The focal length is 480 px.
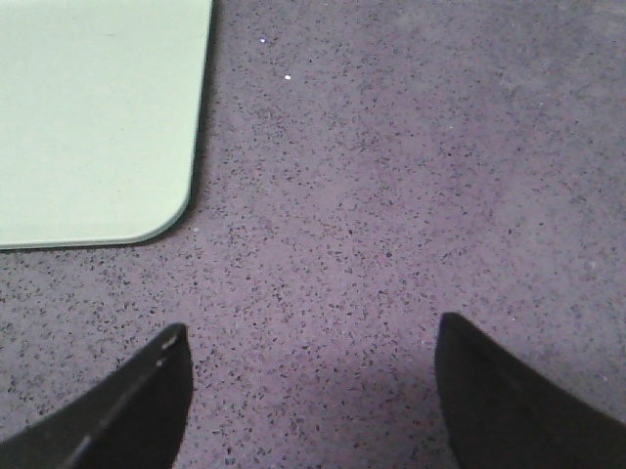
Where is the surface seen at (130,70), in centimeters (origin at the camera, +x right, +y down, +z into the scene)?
(-13.8, -11.7, 37.4)

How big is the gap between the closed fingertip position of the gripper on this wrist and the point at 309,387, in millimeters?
138

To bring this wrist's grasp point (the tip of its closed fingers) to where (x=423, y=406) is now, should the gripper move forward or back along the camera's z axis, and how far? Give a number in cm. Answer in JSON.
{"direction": "forward", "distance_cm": 12.1}

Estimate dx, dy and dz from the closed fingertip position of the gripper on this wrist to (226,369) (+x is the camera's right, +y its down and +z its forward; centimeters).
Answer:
(-4.6, 4.4, 13.5)

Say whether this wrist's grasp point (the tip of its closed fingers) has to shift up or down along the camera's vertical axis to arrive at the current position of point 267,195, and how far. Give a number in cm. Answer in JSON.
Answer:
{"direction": "up", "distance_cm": 4.9}

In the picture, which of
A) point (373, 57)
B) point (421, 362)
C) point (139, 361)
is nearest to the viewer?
point (139, 361)

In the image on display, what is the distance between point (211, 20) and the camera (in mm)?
407

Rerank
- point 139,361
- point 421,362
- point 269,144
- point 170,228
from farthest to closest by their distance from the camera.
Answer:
point 269,144 > point 170,228 > point 421,362 > point 139,361

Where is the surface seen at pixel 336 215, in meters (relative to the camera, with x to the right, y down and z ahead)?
(0.017, -0.005, 0.298)

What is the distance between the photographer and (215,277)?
279 mm

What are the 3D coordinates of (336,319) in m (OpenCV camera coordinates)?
(0.015, 0.052, 0.263)

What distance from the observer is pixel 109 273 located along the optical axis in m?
0.284

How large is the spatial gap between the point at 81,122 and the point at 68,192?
6.2cm

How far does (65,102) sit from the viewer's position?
1.175ft

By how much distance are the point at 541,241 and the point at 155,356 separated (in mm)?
250

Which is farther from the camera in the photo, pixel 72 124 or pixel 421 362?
pixel 72 124

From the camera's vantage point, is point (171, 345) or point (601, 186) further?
point (601, 186)

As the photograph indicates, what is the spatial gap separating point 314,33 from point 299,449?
1.009 ft

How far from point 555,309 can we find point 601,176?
0.332 feet

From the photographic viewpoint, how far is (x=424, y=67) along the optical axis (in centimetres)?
36.5

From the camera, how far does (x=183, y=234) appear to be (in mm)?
296

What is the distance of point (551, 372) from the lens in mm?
243

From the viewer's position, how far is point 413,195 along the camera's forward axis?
30.3 cm

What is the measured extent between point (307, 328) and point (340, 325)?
0.059ft

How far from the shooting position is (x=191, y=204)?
1.008 feet

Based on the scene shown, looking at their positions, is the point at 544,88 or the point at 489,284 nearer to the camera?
the point at 489,284

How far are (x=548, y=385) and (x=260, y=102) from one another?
0.305 m
